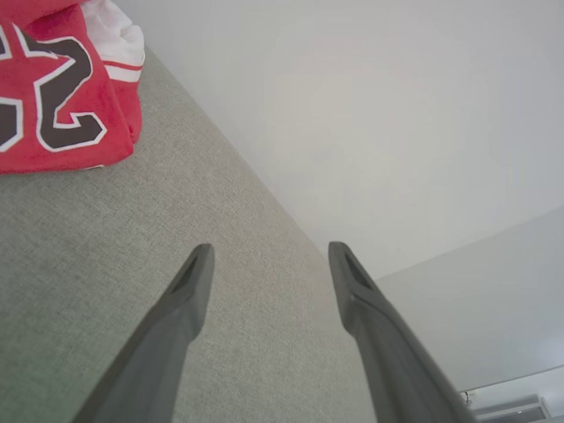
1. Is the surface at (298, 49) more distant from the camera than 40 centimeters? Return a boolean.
True
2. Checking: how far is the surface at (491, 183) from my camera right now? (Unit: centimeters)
62 centimeters
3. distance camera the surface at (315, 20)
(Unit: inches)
18 inches
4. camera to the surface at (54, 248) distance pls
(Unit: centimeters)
15 centimeters
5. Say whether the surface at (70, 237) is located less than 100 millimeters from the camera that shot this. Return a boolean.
False
